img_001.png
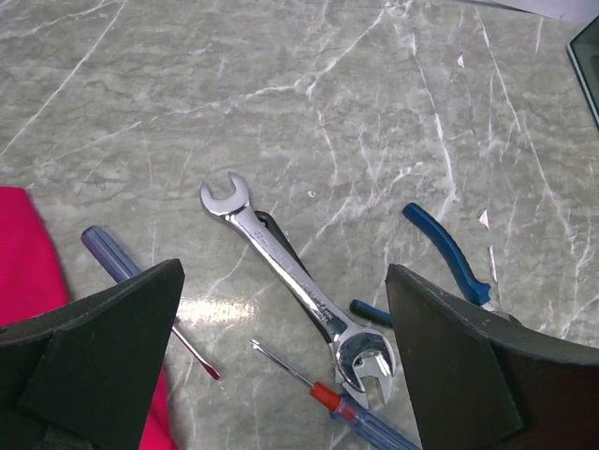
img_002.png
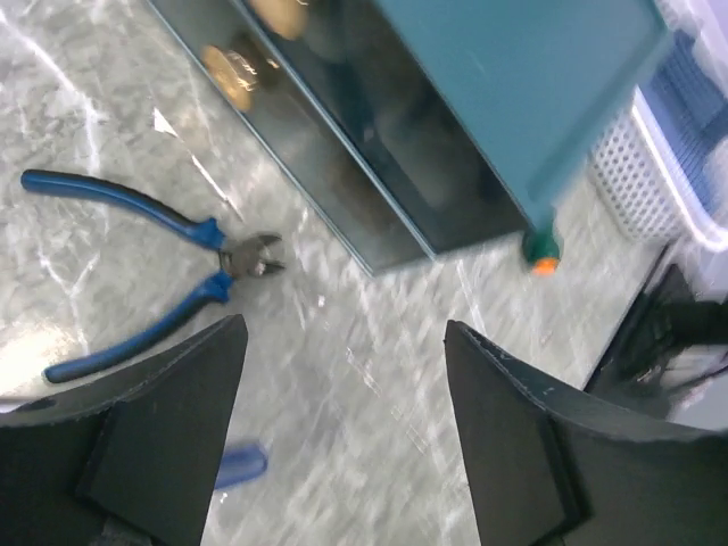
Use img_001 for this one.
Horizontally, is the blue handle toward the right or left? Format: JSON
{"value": "right"}

